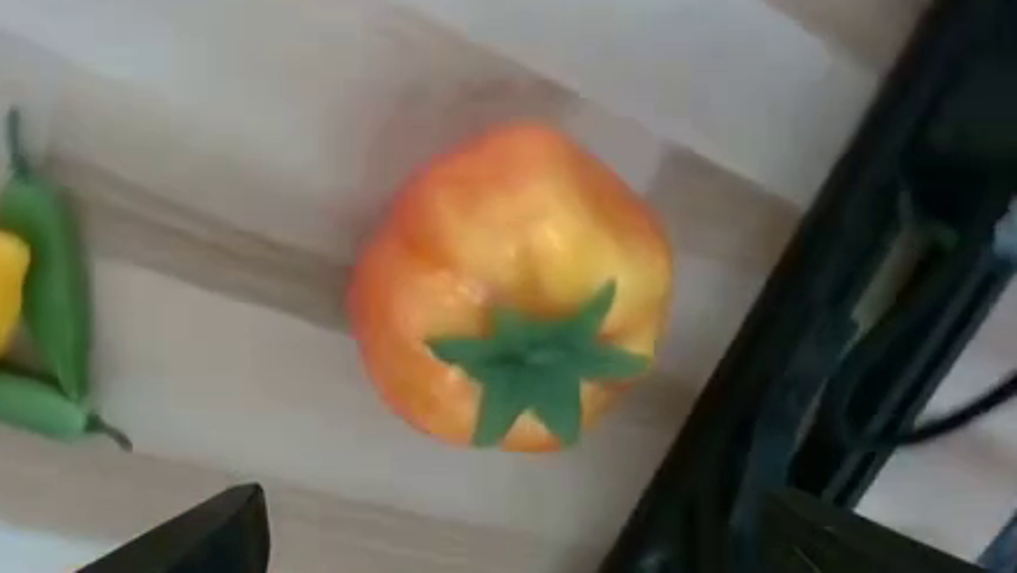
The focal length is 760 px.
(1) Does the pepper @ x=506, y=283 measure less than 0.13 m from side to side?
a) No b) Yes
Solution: b) Yes
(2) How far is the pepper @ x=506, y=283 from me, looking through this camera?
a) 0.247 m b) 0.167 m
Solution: b) 0.167 m
